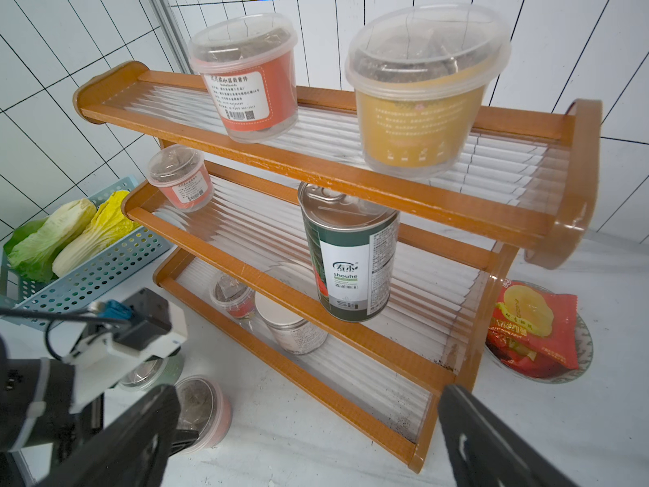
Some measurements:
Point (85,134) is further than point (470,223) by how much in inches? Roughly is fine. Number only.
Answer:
17
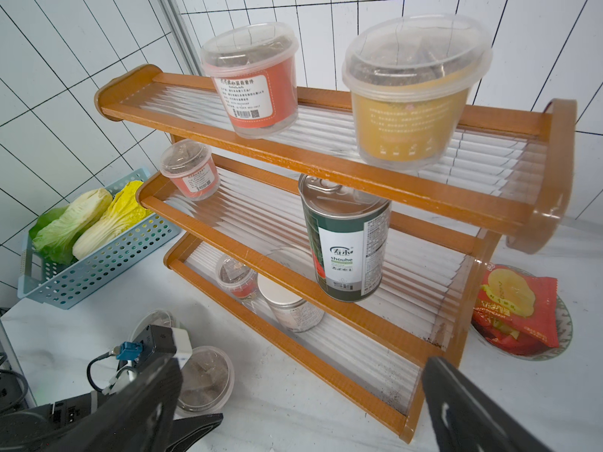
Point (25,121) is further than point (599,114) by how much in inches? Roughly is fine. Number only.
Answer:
7
